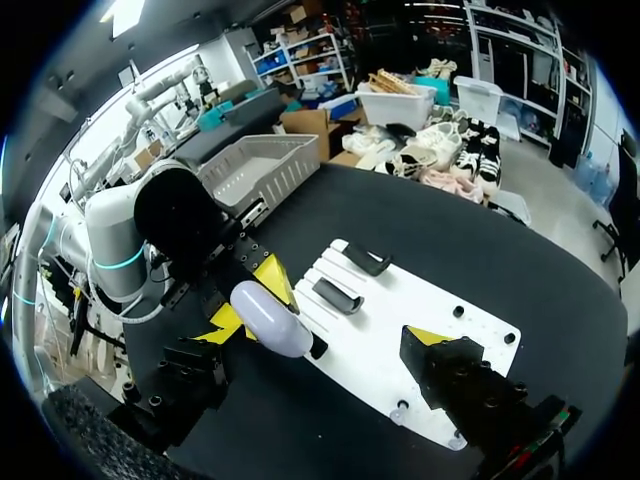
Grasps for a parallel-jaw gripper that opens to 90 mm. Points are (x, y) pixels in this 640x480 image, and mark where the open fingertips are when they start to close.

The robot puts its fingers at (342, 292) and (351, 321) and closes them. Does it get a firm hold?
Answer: No

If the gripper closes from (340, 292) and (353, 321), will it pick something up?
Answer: No

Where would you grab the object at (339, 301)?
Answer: [[329, 316], [350, 288]]

